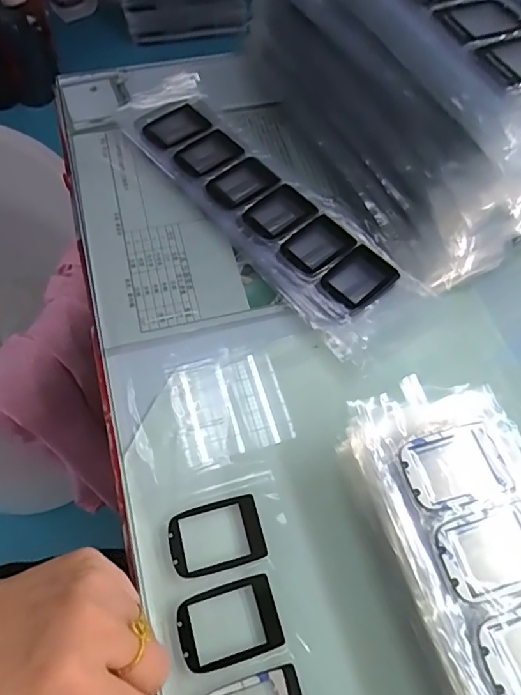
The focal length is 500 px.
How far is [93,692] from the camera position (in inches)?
7.77

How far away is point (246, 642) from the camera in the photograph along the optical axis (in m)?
0.255

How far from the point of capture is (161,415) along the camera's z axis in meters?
0.316

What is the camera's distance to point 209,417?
0.315 meters

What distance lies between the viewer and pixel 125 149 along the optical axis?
41.4 cm

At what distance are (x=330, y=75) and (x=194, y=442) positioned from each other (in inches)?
11.99

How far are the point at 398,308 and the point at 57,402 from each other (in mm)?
369

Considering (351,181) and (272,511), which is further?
(351,181)

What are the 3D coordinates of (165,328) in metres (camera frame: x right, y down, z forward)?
(-0.066, -0.013, 0.346)

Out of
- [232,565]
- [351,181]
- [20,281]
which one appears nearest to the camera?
[232,565]

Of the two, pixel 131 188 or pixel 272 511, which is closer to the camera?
pixel 272 511

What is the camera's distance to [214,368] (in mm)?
333

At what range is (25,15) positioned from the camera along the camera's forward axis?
1520 millimetres

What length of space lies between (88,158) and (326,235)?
20.9 centimetres

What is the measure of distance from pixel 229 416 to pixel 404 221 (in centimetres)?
18.6

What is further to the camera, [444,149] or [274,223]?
[274,223]

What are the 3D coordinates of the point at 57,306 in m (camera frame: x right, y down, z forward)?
(-0.232, -0.047, 0.569)

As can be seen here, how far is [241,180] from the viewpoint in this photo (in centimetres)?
39.5

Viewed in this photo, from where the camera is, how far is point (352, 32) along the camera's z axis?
1.153ft

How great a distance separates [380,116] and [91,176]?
229 millimetres

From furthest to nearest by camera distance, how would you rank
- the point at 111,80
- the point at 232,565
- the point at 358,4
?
the point at 111,80 → the point at 358,4 → the point at 232,565

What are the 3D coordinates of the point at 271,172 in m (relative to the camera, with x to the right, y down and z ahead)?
(0.009, -0.141, 0.404)

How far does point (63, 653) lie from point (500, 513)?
0.202 meters
